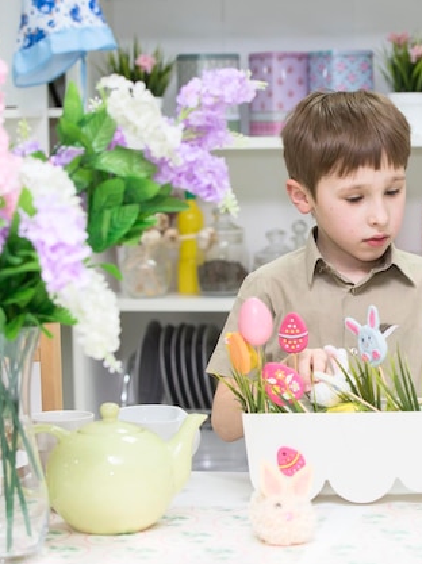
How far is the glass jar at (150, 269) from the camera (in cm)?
313.7
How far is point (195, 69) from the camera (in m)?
3.139
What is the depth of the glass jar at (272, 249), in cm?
317.2
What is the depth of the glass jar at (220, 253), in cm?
314.3
